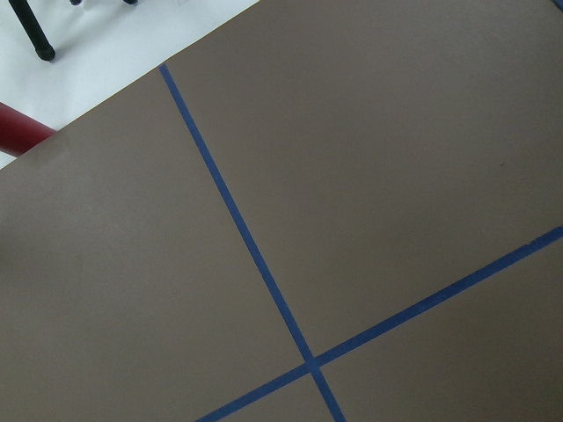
As for the spot at <355, 118> and the spot at <377, 381>, the farther away is the spot at <355, 118>.
In the comparison between the spot at <114, 350> and the spot at <430, 301>, the closer to the camera is the spot at <430, 301>.
The spot at <200, 148> and the spot at <430, 301> are 29.4 cm apart.
From where the picture was taken, the spot at <520, 245> is about 37.2 cm away.
